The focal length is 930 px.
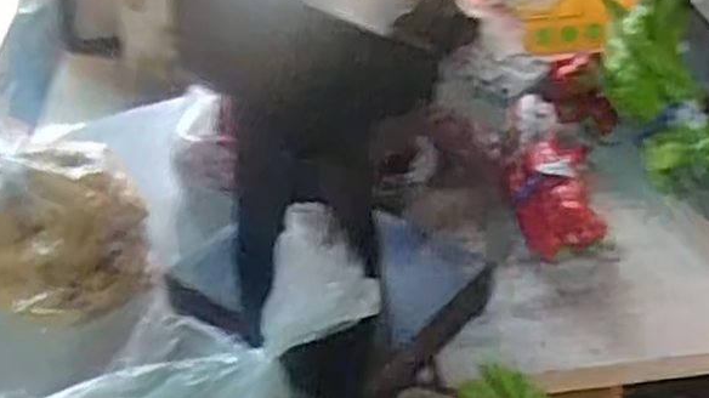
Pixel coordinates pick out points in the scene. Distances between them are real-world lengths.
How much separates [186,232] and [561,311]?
1.418 ft

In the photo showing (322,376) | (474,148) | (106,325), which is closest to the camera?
(322,376)

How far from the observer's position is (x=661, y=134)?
1.05m

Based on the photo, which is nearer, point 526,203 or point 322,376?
point 322,376

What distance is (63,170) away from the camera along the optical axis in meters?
0.96

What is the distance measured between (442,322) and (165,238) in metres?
0.37

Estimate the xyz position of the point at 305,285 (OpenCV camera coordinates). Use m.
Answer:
(-0.034, 0.060, 0.642)

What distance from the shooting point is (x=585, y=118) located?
3.864 feet

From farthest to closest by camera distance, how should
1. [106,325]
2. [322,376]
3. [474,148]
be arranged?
[474,148] → [106,325] → [322,376]

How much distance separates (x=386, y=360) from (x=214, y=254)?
0.21 m

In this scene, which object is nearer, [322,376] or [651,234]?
[322,376]

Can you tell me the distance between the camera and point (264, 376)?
696mm

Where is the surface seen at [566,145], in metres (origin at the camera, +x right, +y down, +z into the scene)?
(0.256, -0.065, 1.120)

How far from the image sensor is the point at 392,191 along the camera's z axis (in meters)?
1.08

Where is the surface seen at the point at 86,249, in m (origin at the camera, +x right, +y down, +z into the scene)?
(-0.274, 0.052, 0.953)

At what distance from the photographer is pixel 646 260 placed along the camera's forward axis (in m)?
0.97

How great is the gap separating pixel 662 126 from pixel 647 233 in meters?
0.14

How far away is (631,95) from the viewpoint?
1119 millimetres

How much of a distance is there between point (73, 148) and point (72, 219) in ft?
0.35

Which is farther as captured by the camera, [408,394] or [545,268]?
[545,268]

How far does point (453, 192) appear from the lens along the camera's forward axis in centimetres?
111.4

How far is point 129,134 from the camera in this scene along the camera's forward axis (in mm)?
1270

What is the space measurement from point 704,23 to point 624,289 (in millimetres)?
392
